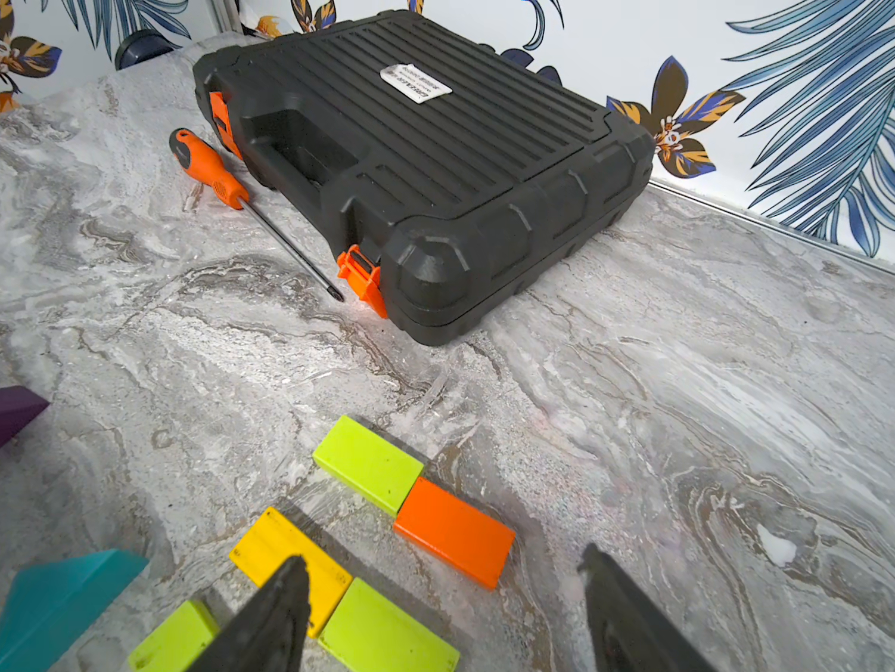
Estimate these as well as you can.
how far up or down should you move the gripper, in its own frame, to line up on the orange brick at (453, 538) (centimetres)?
The TCP, moving up or down in the gripper's frame to center on the orange brick at (453, 538), needs to go 9.1 centimetres down.
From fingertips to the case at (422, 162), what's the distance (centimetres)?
From the end effector fingertips to the case at (422, 162) it is 28.0 centimetres.
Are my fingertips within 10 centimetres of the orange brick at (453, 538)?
No
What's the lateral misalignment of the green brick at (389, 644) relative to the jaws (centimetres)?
The left-right offset of the green brick at (389, 644) with respect to the end effector is 2.9 centimetres left.
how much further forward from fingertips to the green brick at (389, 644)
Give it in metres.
Measured along the approach axis, the fingertips are short of the green brick at (389, 644) by 0.047 metres.
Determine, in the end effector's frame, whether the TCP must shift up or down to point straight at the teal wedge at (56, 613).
For pointing at the teal wedge at (56, 613), the required vertical shift in gripper coordinates is down.
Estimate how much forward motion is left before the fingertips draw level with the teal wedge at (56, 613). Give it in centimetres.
The forward offset of the teal wedge at (56, 613) from the gripper's fingertips along the gripper's axis is 4.5 centimetres.
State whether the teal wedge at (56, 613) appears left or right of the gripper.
From the hand's current position, the teal wedge at (56, 613) is to the left.
